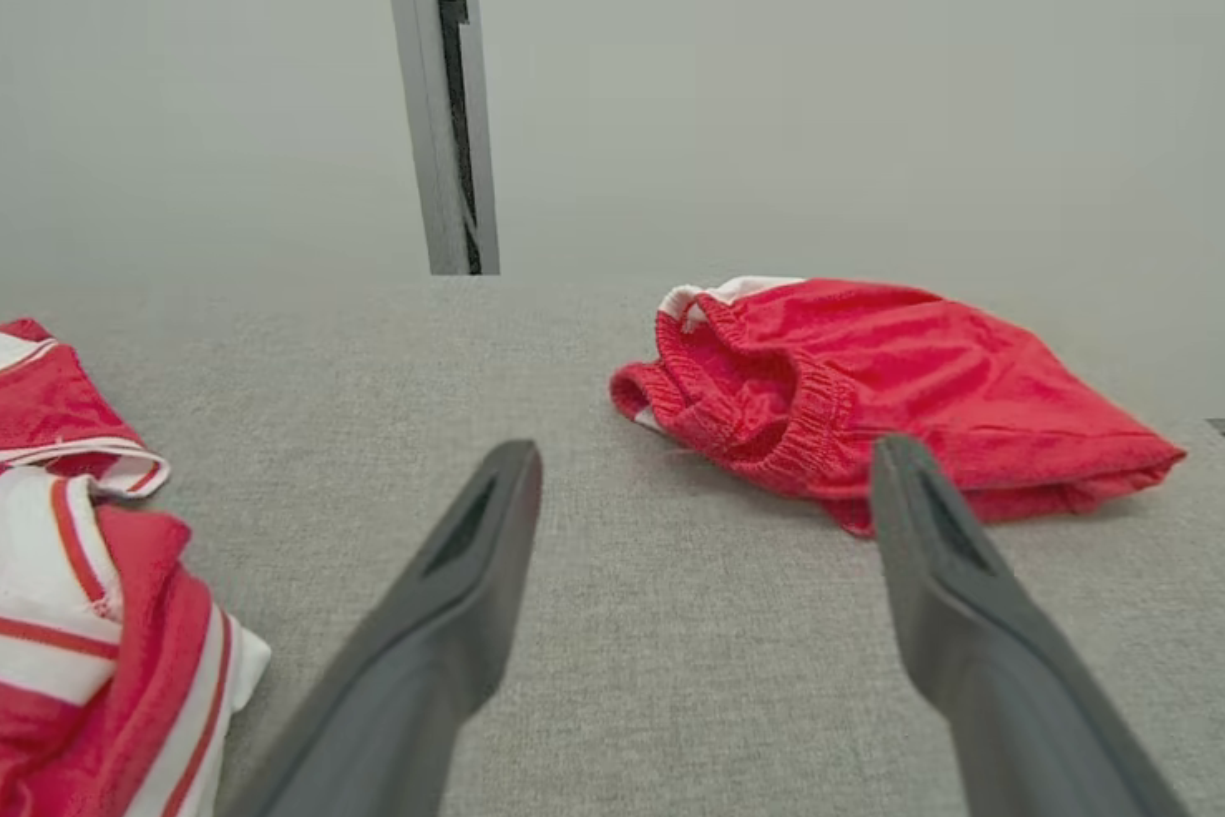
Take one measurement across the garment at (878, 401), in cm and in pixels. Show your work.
True size ≈ 18.0 cm
Edge pixels: (670, 294), (1089, 509)
Size in pixels = √((1089 − 670)² + (509 − 294)²) = 471 px
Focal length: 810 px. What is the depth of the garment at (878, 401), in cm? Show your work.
Depth = focal length × true size / size in pixels = 810 × 18.0 / 471 = 31.0 cm
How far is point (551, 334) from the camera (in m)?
0.380
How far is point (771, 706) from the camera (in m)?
0.225
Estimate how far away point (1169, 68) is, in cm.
64.8
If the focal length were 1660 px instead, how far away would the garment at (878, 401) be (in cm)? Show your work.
Depth = focal length × true size / size in pixels = 1660 × 18.0 / 471 = 63.4 cm
